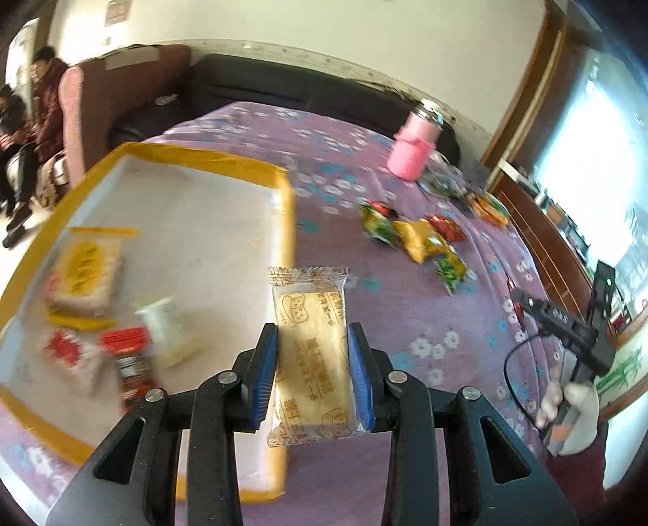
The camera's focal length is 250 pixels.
<question>In this photo, does the cracker pack at column 309, row 347 lie less than 5 centimeters from the point the shot was taken from? Answer yes or no.</question>
<answer>no</answer>
<question>Is it more than 30 centimeters from the camera to point column 166, row 266? Answer yes or no.</question>
<answer>no</answer>
<question>From the camera, how far is point column 123, row 141?</question>
<answer>86.0 centimeters</answer>
